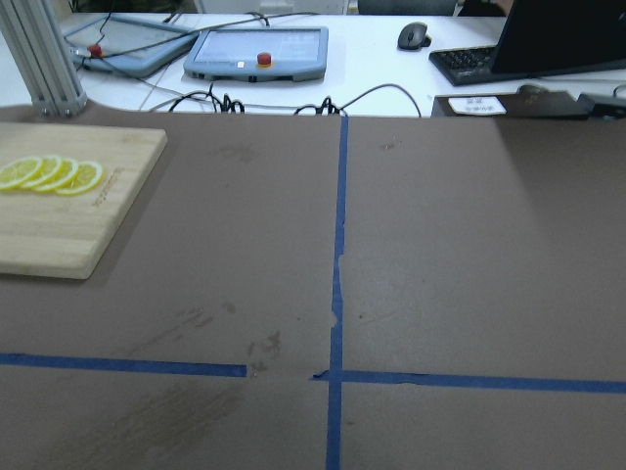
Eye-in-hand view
[request] Determine whether the point at (210, 257) is located at a distance greater than 70 centimetres from the camera.
[reply] No.
[request] Now find how far the point at (454, 454) is from the point at (84, 50). Answer in a sentence.
[reply] The segment joining the point at (84, 50) and the point at (454, 454) has a length of 105 centimetres.
[request] The point at (11, 223) and the point at (454, 454): which one is nearer to the camera? Answer in a sentence.
[reply] When the point at (11, 223) and the point at (454, 454) are compared by distance to the camera, the closer is the point at (454, 454).
